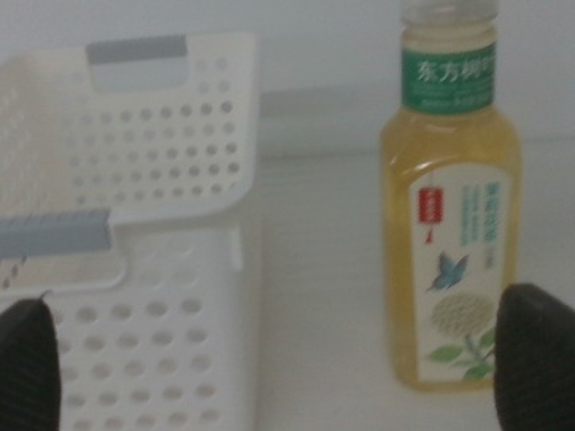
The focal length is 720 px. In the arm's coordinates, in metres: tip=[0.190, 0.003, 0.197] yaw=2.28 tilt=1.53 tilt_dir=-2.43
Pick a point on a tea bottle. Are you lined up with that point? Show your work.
Tea bottle: pixel (450, 191)
Where the gripper would land, going straight down: below the image
Offset right in the image ≈ 0.074 m
Offset up in the image ≈ 0.177 m
Image right, in the arm's axes = (cos(yaw), sin(yaw)) = (cos(2.28), sin(2.28)) = (-0.651, 0.759)
Image up, in the arm's axes = (-sin(yaw), cos(yaw)) = (-0.759, -0.651)
Move = offset right * image right + offset up * image up = 0.074 * (-0.651, 0.759) + 0.177 * (-0.759, -0.651) = (-0.183, -0.059) m
New position = tip + move = (0.190, 0.003) + (-0.183, -0.059) = (0.007, -0.056) m
Length of the move = sqrt((-0.183)^2 + (-0.059)^2) = 0.192 m
Lined up (within 0.02 m)? 0.192 >= 0.02, so no
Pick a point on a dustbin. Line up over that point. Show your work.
Dustbin: pixel (64, 247)
Where the gripper would land, going straight down: below the image
Offset right in the image ≈ -0.081 m
Offset up in the image ≈ 0.139 m
Image right, in the arm's axes = (cos(yaw), sin(yaw)) = (cos(2.28), sin(2.28)) = (-0.651, 0.759)
Image up, in the arm's axes = (-sin(yaw), cos(yaw)) = (-0.759, -0.651)
Move = offset right * image right + offset up * image up = -0.081 * (-0.651, 0.759) + 0.139 * (-0.759, -0.651) = (-0.053, -0.152) m
New position = tip + move = (0.190, 0.003) + (-0.053, -0.152) = (0.137, -0.149) m
Length of the move = sqrt((-0.053)^2 + (-0.152)^2) = 0.161 m
Lined up already (within 0.02 m)? 0.161 >= 0.02, so no
